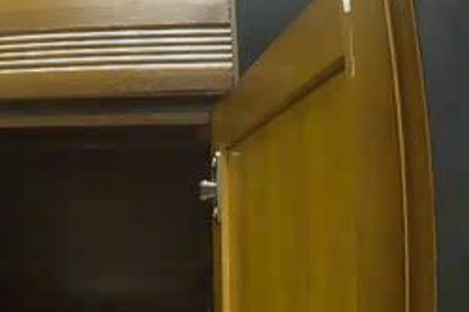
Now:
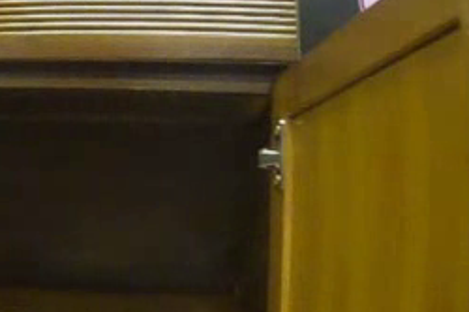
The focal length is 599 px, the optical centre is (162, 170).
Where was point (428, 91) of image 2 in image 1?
[325, 129]
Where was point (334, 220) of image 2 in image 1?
[262, 255]
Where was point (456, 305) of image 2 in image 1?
out of view
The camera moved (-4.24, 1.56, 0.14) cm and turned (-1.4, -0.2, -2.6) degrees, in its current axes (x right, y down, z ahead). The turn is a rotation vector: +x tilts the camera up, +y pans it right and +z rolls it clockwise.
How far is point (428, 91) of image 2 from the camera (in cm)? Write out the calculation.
In image 1: (325, 129)
Lens distortion: too large to triangulate
Depth by eye ≈ 22.2 cm
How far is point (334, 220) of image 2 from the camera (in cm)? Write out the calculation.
In image 1: (262, 255)
Lens distortion: too large to triangulate
Depth by eye ≈ 32.6 cm
